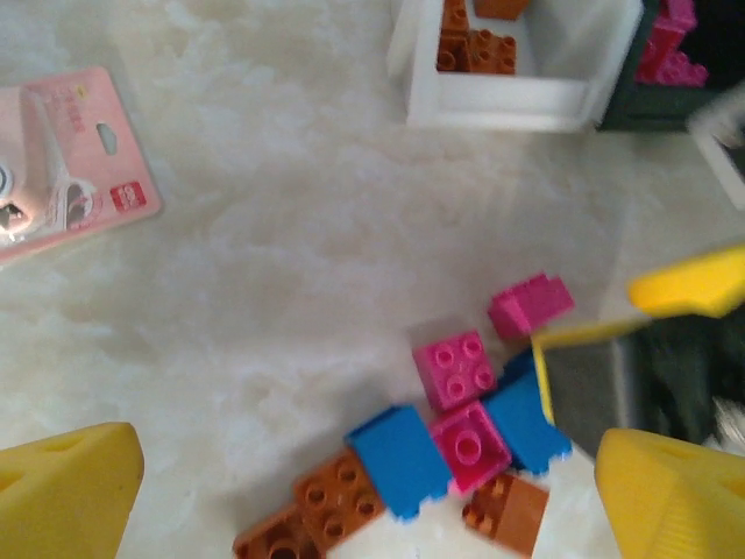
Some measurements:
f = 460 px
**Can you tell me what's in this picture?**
Pink, blue and brown toy bricks lie on a pale mottled surface between yellow gripper fingers, with a pink package to the left and open bins holding more bricks at the top.

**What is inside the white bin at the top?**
Orange-brown bricks

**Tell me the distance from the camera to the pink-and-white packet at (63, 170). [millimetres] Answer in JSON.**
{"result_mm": 234}

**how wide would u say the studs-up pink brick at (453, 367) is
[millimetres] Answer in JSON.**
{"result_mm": 35}

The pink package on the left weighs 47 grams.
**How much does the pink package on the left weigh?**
The pink package weighs 47 grams.

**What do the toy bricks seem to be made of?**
Plastic

